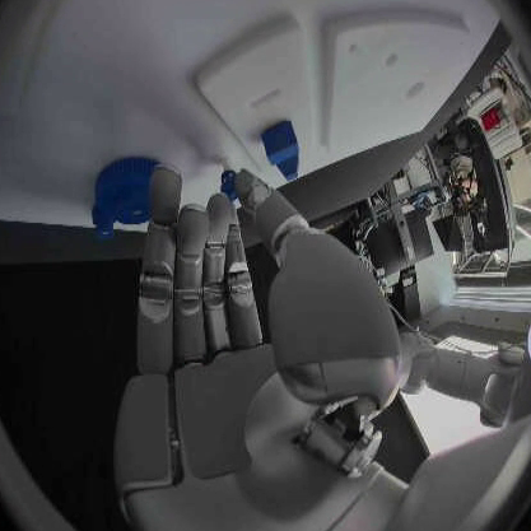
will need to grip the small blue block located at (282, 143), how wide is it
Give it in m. To grasp the small blue block located at (282, 143), the gripper must open about 0.021 m.
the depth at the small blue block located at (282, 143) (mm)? The small blue block located at (282, 143) sits 100 mm from the camera.
